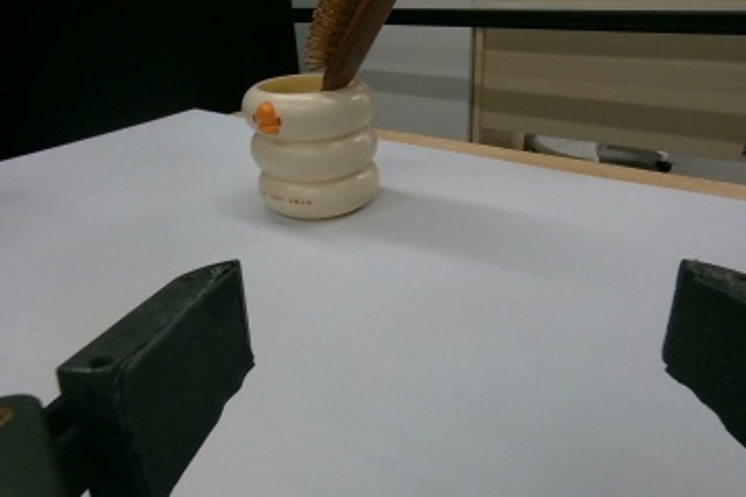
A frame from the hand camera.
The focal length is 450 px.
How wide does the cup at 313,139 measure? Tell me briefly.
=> Around 99 millimetres across.
